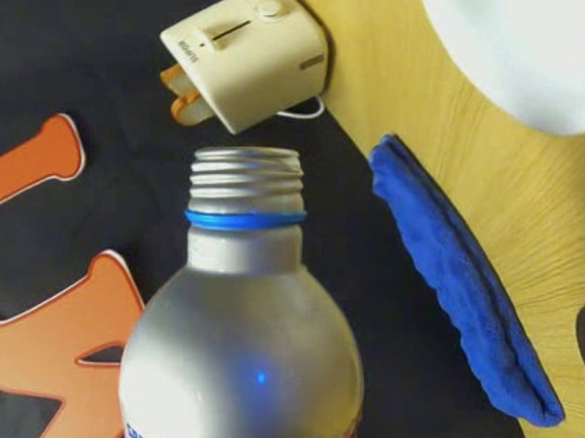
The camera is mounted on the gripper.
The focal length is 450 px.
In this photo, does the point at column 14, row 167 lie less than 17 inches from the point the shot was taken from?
Nope
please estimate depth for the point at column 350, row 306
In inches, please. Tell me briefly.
20.0 inches.
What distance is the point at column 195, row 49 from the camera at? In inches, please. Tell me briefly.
The camera is 16.3 inches from the point at column 195, row 49.
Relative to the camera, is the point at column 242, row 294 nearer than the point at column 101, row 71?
Yep
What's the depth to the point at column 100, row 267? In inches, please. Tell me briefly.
20.7 inches from the camera.
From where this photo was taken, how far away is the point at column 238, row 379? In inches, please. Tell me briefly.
Close to 3.1 inches.
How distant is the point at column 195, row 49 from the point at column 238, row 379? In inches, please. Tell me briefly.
Somewhere around 16.4 inches.
